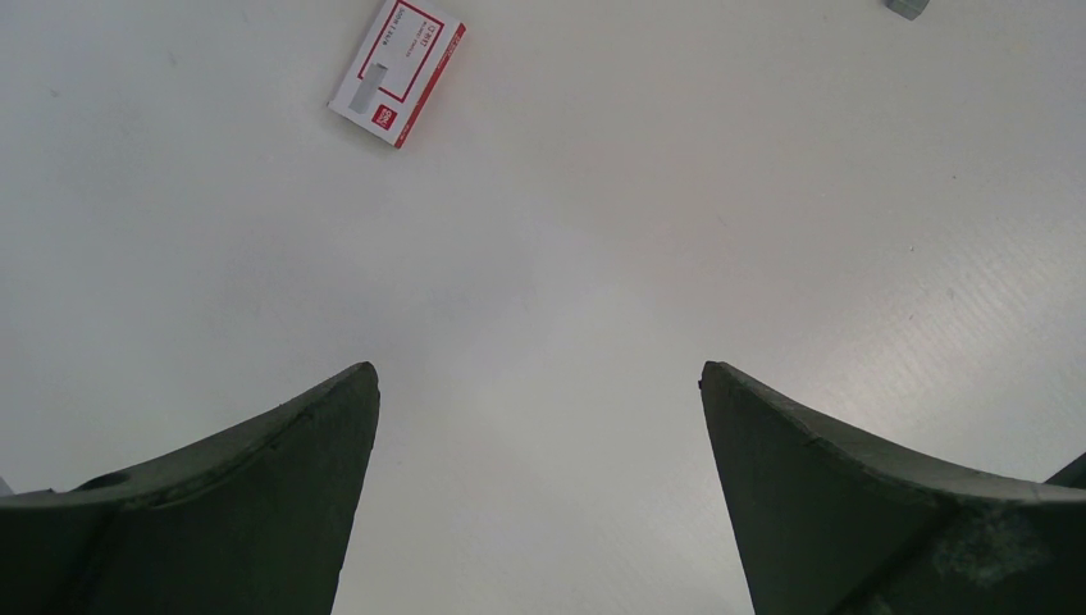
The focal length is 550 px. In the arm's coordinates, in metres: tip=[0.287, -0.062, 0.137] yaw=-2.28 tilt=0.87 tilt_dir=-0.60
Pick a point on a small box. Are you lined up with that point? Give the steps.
Small box: at (413, 37)
Where the gripper would land if it went straight down: (575, 341)
Error right in the image ≈ -0.077 m
Error up in the image ≈ 0.148 m
Image right, in the arm's axes = (cos(yaw), sin(yaw)) = (cos(-2.28), sin(-2.28)) = (-0.651, -0.759)
Image up, in the arm's axes = (-sin(yaw), cos(yaw)) = (0.759, -0.651)
Move = error right × image right + error up × image up = -0.077 × (-0.651, -0.759) + 0.148 × (0.759, -0.651) = (0.162, -0.038) m
Target = tip + move = (0.287, -0.062) + (0.162, -0.038) = (0.449, -0.100) m
Length of the move = √(0.162² + (-0.038)²) = 0.166 m
Lined up (within 0.02 m)? 0.166 ≥ 0.02, so no
